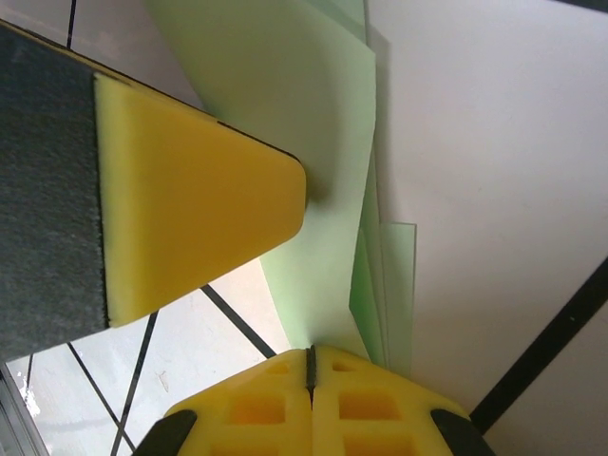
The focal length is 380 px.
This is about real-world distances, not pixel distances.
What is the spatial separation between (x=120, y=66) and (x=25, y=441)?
0.280 m

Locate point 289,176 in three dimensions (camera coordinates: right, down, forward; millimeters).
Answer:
(-3, -11, 75)

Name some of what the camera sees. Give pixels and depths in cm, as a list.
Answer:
- paper (284, 85): 9.4 cm

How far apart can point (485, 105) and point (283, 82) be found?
4.9 cm

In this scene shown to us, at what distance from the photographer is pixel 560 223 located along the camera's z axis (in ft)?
0.205

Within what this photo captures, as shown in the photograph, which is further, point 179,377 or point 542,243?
point 179,377

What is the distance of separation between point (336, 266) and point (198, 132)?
48mm

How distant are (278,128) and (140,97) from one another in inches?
1.99

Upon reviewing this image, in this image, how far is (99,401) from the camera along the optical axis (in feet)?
0.599

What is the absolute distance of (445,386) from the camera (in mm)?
78

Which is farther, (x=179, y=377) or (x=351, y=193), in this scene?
(x=179, y=377)

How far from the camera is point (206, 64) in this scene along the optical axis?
0.361 feet

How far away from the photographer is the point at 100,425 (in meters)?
0.185

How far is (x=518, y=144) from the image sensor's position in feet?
0.213

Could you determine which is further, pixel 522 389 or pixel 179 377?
pixel 179 377

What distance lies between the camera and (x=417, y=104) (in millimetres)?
75

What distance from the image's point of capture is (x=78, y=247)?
0.050 meters

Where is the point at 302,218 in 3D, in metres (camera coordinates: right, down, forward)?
(0.000, -0.003, 0.082)
